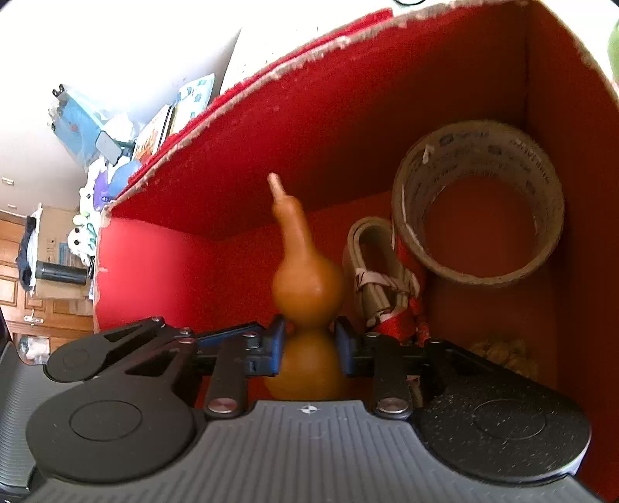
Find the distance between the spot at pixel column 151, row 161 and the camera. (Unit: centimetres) It's about 14.8 centimetres away.
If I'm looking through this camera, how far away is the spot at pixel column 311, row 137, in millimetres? It's roughly 137 millimetres from the lens.
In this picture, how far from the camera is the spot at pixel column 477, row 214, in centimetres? 16.0 centimetres, roughly.
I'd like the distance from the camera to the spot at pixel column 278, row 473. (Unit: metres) Somewhere near 0.038 metres.
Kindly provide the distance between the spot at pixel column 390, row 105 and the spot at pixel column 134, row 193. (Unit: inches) They're about 6.7 inches apart.
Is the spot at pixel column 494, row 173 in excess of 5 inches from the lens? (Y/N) Y
